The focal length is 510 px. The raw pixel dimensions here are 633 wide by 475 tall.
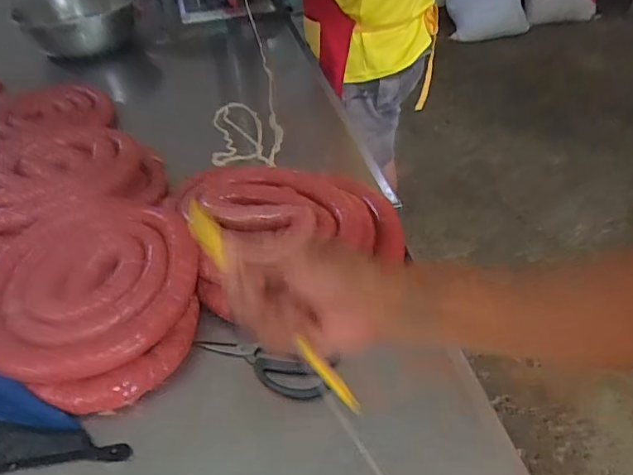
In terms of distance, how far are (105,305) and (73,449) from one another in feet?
0.540

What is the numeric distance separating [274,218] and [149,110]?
0.952 m

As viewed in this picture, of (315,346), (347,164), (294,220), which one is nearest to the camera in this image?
(315,346)

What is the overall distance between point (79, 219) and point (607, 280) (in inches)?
26.12

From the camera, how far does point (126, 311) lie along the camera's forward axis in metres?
0.617

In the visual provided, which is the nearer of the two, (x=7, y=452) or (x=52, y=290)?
(x=7, y=452)

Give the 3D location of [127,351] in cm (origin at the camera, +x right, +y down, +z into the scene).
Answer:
(-21.9, 13.3, 59.5)

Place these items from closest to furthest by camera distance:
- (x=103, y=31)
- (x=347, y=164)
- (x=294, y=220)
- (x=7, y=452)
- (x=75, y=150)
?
1. (x=7, y=452)
2. (x=294, y=220)
3. (x=75, y=150)
4. (x=103, y=31)
5. (x=347, y=164)

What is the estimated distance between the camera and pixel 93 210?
0.745m

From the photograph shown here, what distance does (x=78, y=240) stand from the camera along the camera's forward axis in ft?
2.255

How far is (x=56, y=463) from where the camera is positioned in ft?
1.763

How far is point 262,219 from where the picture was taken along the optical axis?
731 mm

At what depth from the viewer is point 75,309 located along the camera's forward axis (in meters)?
0.619

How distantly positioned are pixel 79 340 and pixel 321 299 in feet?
1.254

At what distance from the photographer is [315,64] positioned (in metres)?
1.297

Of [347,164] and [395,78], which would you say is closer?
[395,78]

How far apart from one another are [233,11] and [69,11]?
42.1 centimetres

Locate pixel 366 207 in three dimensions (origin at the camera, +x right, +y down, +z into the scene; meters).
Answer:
(0.077, -0.045, 0.771)

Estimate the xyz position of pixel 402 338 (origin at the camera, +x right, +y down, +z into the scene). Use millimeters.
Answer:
(61, 71, 354)

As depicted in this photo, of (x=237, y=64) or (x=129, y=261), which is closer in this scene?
(x=129, y=261)

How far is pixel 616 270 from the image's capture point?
0.359 meters

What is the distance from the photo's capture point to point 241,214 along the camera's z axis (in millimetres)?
734

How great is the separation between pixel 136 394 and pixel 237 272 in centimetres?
30.8
